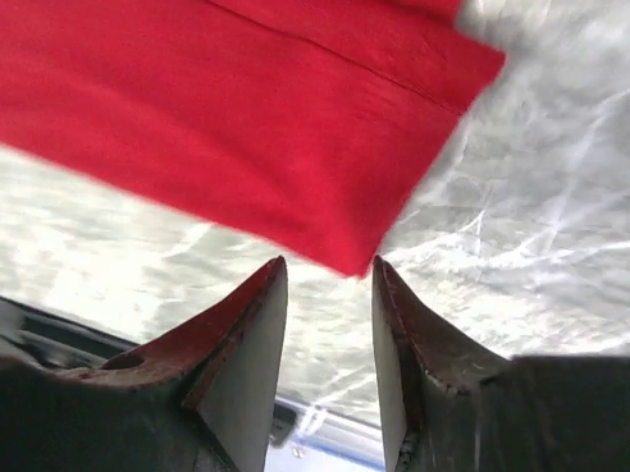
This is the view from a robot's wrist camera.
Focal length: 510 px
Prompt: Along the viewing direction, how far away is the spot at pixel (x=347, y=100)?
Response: Roughly 14.1cm.

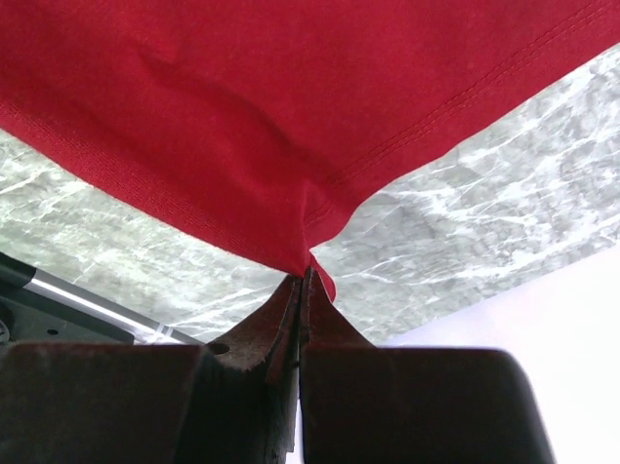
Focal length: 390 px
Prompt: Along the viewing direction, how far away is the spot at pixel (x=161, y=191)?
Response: Roughly 16.6cm.

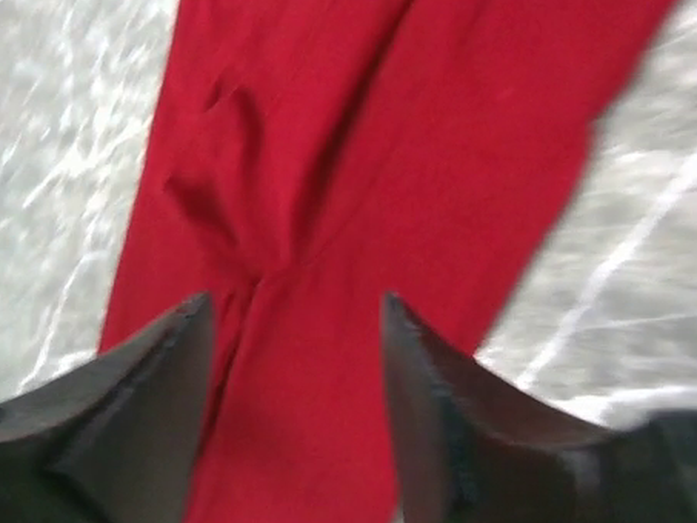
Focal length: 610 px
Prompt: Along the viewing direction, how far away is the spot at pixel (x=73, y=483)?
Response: Roughly 6.3cm.

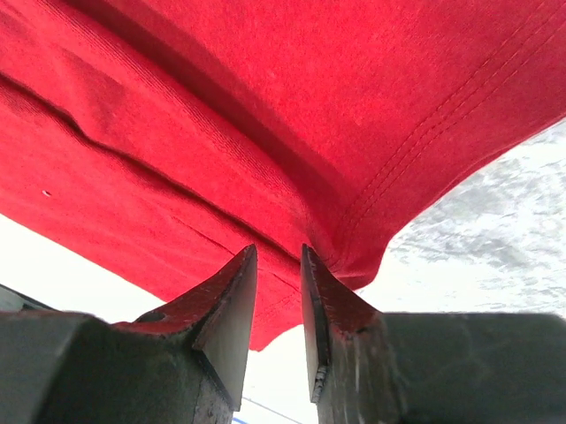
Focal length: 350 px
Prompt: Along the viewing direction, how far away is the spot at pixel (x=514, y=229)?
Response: Roughly 14.2cm.

